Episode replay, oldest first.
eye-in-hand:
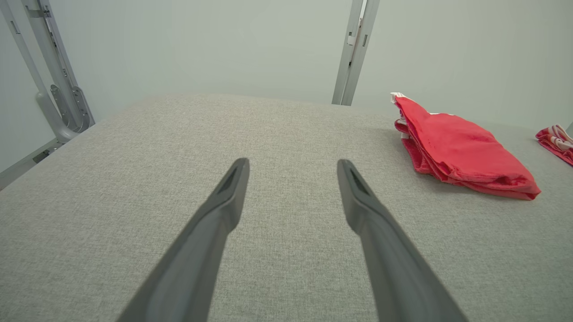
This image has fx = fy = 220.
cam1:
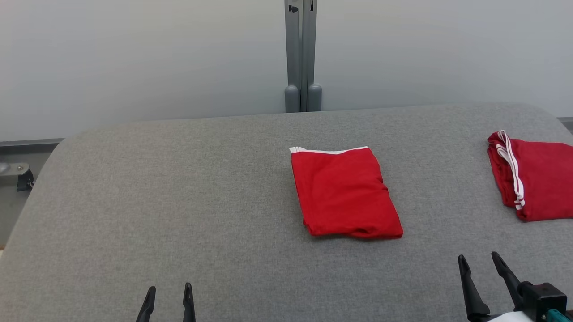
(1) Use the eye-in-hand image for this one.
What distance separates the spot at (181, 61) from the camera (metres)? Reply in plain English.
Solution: Seen from the camera, the spot at (181, 61) lies at a depth of 0.76m.
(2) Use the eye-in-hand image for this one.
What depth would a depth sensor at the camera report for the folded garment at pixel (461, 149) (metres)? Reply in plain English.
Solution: The folded garment at pixel (461, 149) appears at a camera distance of 0.29m.
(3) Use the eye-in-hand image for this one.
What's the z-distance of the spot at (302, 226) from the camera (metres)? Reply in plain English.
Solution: The distance between the lens and the spot at (302, 226) is 0.22m.
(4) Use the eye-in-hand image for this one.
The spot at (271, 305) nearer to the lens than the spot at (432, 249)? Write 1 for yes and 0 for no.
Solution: 1
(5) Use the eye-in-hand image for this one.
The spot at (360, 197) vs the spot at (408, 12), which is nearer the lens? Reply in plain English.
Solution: Of the spot at (360, 197) and the spot at (408, 12), the one in front from the camera's view is the spot at (360, 197).
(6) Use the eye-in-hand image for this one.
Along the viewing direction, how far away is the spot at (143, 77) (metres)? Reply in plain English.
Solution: Seen from the camera, the spot at (143, 77) lies at a depth of 0.79m.
